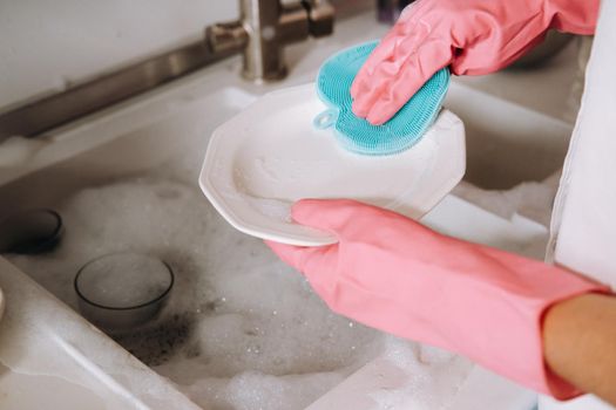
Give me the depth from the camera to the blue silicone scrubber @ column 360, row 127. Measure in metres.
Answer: 0.902 m.
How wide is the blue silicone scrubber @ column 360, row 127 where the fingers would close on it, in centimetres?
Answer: Close to 10.3 cm.
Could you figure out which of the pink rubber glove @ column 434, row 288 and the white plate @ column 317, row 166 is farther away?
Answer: The white plate is further.
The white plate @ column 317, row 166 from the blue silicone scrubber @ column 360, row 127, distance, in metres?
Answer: Close to 0.056 m.
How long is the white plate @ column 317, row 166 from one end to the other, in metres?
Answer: 0.221 m end to end.
